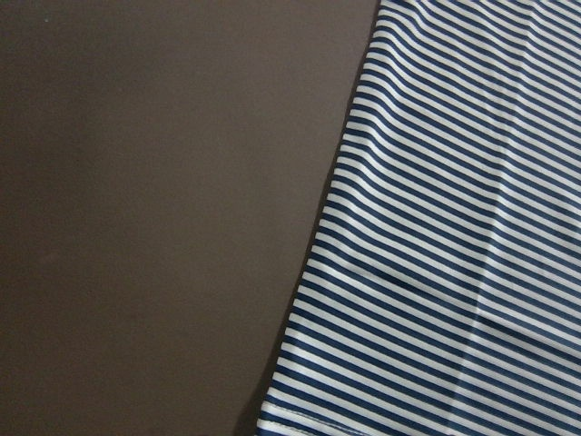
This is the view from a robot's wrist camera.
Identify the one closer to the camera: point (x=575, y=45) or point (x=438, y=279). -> I'd say point (x=438, y=279).
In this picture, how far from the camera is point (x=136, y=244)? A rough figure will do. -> It's 18 cm away.
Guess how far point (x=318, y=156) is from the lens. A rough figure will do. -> Around 20 cm.
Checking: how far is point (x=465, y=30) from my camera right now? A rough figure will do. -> About 23 cm.
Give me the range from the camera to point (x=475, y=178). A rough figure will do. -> Roughly 22 cm from the viewpoint.
